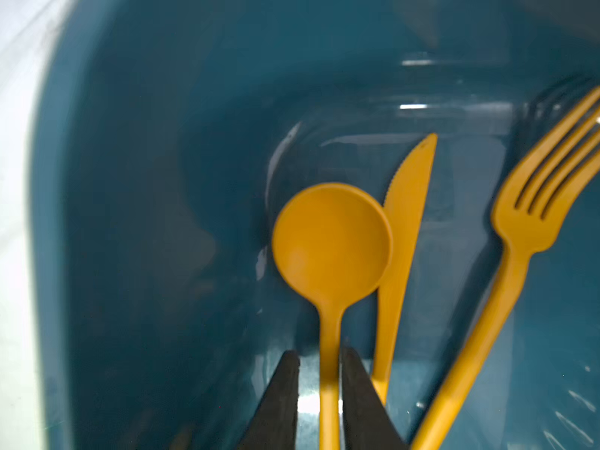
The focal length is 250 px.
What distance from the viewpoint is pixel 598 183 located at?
3.12 inches

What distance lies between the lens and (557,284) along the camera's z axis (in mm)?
87

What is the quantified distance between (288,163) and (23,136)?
115 millimetres

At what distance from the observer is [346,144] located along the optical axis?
90 millimetres

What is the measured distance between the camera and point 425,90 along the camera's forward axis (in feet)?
0.266

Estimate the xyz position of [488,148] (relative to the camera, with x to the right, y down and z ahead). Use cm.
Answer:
(6.6, -2.5, 8.4)

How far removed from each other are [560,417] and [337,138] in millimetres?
130

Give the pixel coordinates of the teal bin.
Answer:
(117, 233)

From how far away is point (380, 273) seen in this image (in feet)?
0.276

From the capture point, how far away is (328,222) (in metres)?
0.080

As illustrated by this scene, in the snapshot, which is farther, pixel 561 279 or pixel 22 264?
pixel 22 264

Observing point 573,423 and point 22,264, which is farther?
point 22,264

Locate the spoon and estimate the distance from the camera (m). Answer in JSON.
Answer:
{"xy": [331, 240], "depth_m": 0.082}

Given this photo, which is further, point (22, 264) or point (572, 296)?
point (22, 264)

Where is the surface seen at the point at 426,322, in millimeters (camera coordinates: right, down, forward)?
(49, 35, 95)

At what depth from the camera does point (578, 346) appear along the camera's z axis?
88 millimetres

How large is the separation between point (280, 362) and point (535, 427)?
10.2 centimetres

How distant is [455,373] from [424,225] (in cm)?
5.2

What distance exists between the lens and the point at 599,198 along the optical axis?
80mm
